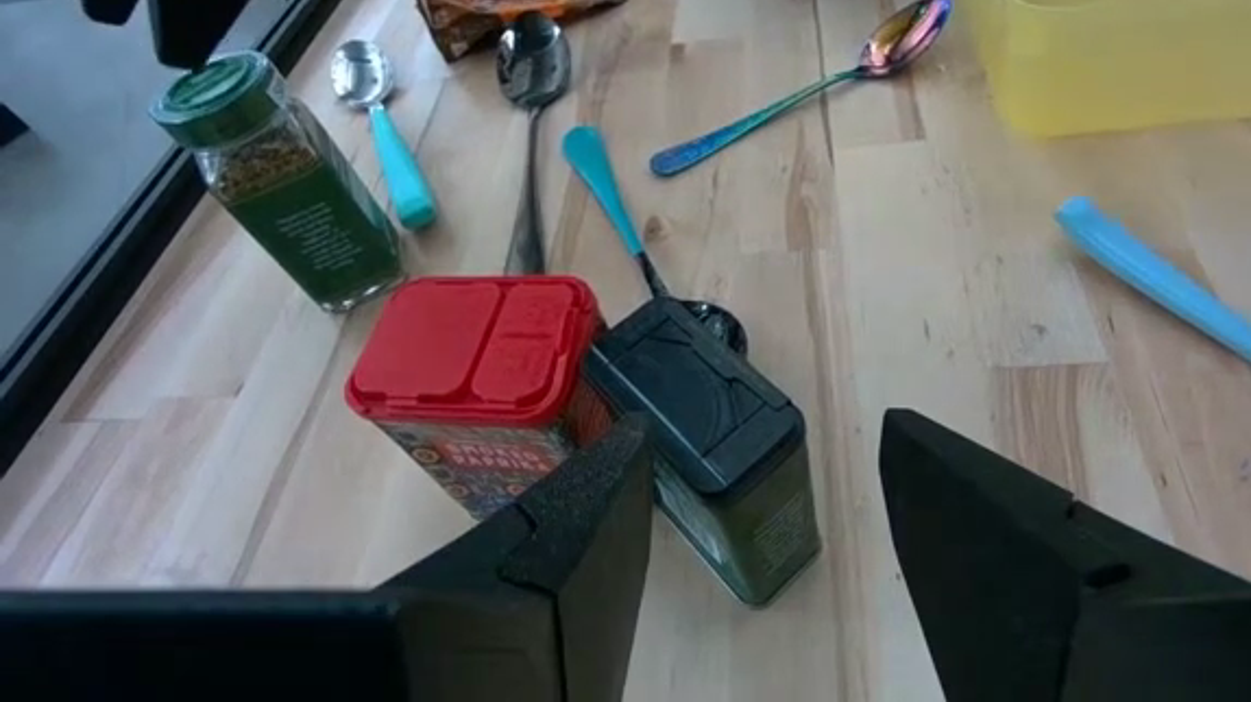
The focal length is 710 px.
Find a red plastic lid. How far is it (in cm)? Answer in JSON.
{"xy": [476, 339], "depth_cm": 19.2}
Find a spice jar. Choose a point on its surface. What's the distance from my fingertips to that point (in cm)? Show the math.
Where the fingertips would meet: pixel (768, 440), depth: about 11.0 cm
Spice jar: pixel (280, 186), depth: about 27.4 cm
Forward = object depth - fingertip depth = 27.4 - 11.0 = 16.4 cm
Right of the fingertips: about -17.6 cm
Down from the fingertips: about -7.0 cm
Straight-line distance = sqrt(forward^2 + right^2 + down^2) = sqrt(16.4^2 + (-17.6)^2 + (-7.0)^2) = 25.1 cm
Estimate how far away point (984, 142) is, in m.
0.321
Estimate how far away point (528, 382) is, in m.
0.180
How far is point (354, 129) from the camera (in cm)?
42.2
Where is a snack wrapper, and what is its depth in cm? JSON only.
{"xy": [517, 7], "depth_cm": 44.1}
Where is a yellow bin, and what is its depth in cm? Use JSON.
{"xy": [1177, 16], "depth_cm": 26.0}
